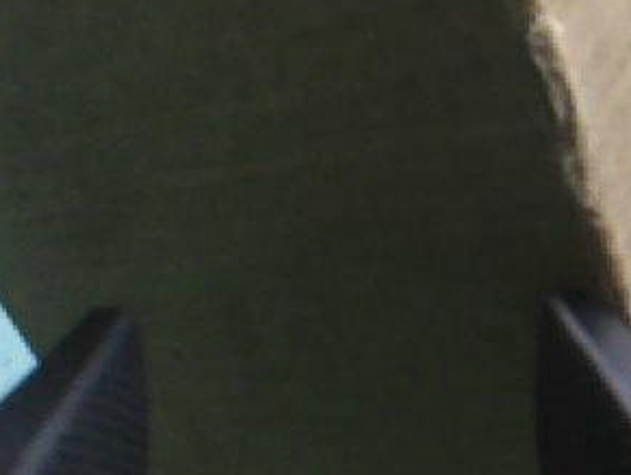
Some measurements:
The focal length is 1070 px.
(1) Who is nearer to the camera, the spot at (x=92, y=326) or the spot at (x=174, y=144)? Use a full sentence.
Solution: Checking the spot at (x=92, y=326) against the spot at (x=174, y=144), the one with less depth is the spot at (x=92, y=326).
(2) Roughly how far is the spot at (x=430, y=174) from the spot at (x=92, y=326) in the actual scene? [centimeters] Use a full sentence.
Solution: The segment joining the spot at (x=430, y=174) and the spot at (x=92, y=326) has a length of 4.1 centimeters.
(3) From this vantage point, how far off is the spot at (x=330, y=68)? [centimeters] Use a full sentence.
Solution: The camera is separated from the spot at (x=330, y=68) by 12.1 centimeters.
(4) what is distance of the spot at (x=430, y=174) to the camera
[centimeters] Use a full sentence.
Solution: The z-distance from the camera to the spot at (x=430, y=174) is 12.3 centimeters.
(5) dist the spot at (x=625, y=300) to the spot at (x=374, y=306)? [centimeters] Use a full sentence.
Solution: distance from the spot at (x=625, y=300) to the spot at (x=374, y=306) is roughly 3.2 centimeters
